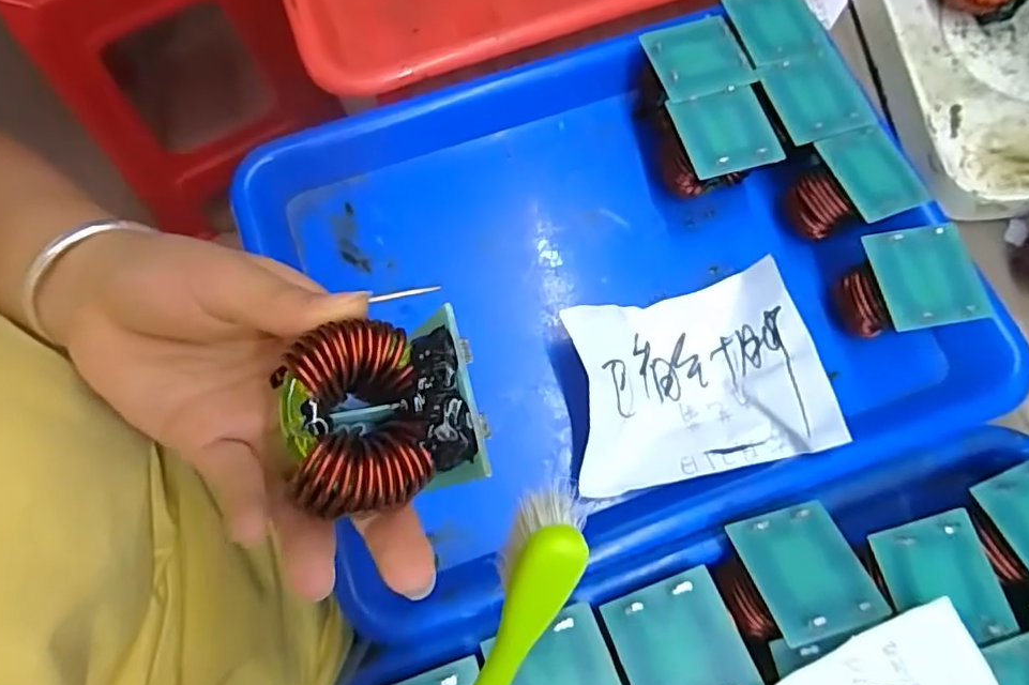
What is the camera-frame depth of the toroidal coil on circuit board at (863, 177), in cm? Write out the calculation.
Edges: (784, 216), (911, 167)
True size across the view ≈ 7.1 cm
Apparent size = √((911 - 784)² + (216 - 167)²) = 136 px
Focal length ≈ 630 px
Distance from the camera = focal length · true size / apparent size = 630 · 7.1 / 136 = 32.9 cm
